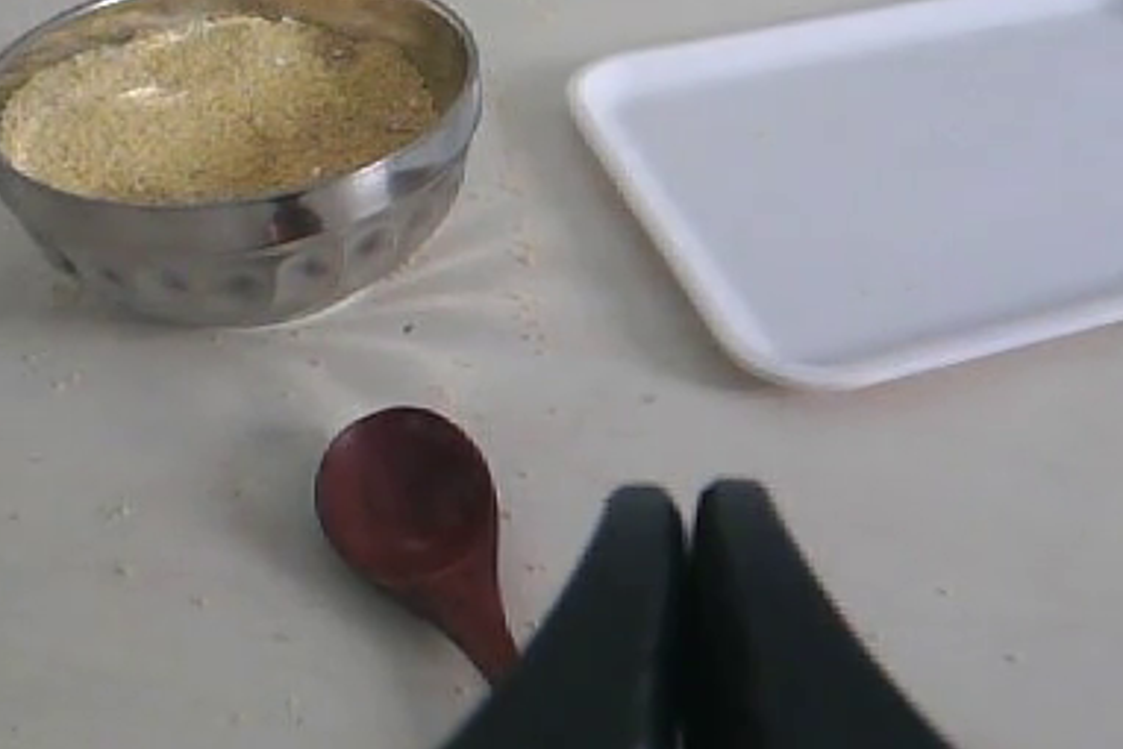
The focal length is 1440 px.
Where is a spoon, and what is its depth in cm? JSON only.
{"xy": [407, 512], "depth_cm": 35.5}
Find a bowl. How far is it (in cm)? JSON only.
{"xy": [277, 259], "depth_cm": 37.4}
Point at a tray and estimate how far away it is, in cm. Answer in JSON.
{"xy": [903, 189], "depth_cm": 48.5}
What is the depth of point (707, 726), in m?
0.10
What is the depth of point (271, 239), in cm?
36.8
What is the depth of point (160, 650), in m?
0.33
